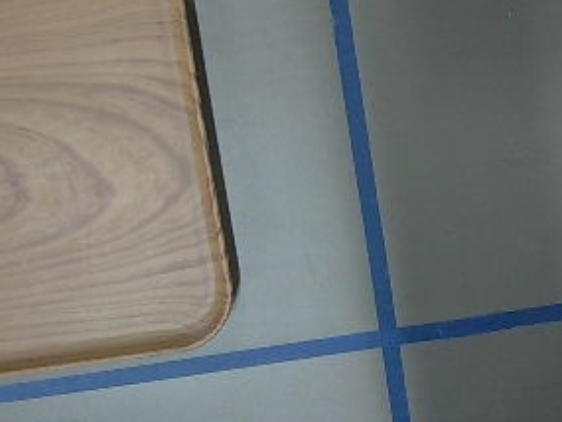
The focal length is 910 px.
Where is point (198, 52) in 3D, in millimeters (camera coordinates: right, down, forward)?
(-45, -86, 489)

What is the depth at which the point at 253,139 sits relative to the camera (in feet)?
1.64

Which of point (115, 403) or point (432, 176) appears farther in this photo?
point (115, 403)

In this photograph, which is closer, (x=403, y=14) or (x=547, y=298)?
(x=403, y=14)

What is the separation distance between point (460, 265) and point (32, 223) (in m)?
0.24

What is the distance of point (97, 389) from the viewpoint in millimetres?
534

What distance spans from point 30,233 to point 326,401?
0.627 ft

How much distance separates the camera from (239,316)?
0.52 meters

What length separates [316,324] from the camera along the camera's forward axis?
1.712 feet

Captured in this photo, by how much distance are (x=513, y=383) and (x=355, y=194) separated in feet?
0.46

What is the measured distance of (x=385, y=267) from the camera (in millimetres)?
513

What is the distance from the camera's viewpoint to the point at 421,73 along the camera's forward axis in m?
0.49

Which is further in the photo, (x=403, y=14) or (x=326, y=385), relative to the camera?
(x=326, y=385)

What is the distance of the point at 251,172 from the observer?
50.3 centimetres

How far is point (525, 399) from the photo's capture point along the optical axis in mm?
528

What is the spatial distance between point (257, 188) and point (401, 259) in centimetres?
8.9

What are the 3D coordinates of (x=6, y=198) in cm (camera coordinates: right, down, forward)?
(-15.2, -0.7, 50.9)

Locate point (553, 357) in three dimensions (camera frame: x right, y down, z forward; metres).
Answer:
(0.152, 0.082, 0.522)

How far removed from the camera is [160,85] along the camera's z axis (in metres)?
0.49

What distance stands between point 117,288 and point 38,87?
0.393 feet

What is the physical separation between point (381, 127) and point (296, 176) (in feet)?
0.18
